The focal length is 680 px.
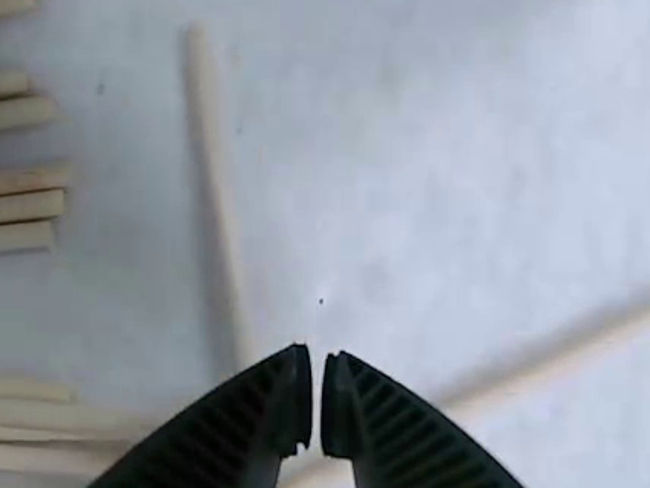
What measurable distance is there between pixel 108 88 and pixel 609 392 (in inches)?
5.15

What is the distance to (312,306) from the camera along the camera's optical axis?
6.00 inches

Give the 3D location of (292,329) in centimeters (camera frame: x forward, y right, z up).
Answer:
(15.2, -0.7, -1.9)

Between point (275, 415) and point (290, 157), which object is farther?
point (290, 157)

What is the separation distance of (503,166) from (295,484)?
85 mm

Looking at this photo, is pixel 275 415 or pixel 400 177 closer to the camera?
pixel 275 415

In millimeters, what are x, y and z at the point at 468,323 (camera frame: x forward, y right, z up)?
(153, 32, -18)

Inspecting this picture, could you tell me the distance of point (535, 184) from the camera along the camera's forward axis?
0.509 feet

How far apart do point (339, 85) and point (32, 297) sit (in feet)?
0.267

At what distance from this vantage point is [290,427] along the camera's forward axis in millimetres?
119

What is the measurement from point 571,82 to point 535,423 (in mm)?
78

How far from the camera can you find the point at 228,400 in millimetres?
113

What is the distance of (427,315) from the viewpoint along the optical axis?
15.3 cm

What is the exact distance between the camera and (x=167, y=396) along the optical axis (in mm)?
151

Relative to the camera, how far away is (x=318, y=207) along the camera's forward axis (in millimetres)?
154

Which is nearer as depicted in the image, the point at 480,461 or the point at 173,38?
the point at 480,461

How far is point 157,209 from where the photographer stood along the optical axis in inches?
6.02

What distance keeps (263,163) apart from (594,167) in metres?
0.075

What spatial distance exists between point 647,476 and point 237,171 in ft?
0.380

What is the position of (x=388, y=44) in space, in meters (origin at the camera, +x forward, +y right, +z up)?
(0.156, 0.014, 0.044)

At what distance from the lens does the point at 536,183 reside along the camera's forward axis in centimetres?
15.5
